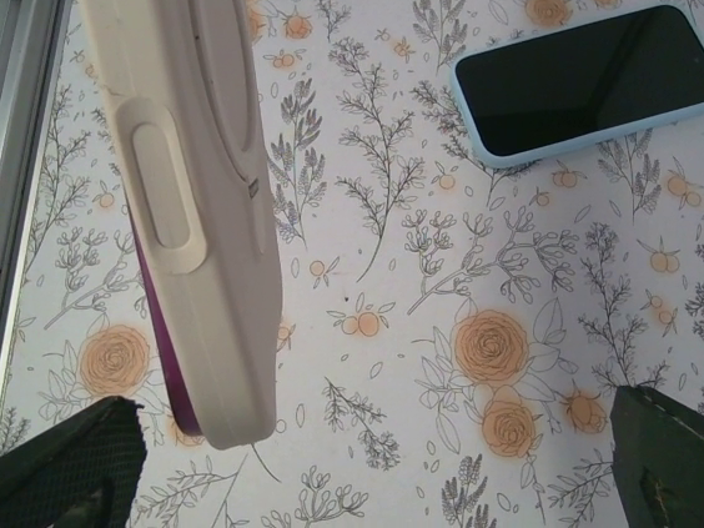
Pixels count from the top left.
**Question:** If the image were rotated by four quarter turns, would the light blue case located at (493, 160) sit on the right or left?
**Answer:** right

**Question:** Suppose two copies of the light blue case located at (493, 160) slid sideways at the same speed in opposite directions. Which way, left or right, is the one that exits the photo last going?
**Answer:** left

